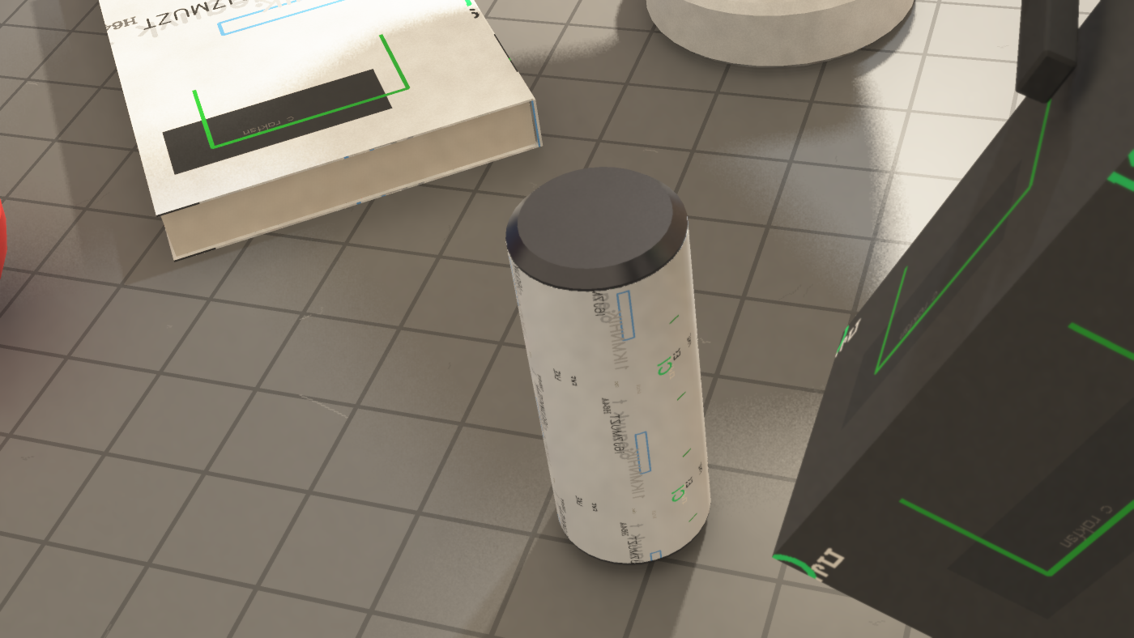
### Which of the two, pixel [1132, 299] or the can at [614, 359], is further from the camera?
The can at [614, 359].

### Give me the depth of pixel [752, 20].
About 699 mm.

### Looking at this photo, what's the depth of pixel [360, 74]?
About 708 mm.

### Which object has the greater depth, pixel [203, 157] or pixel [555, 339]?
Pixel [203, 157].

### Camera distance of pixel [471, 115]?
About 675 mm.

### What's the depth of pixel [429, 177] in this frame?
About 688 mm.

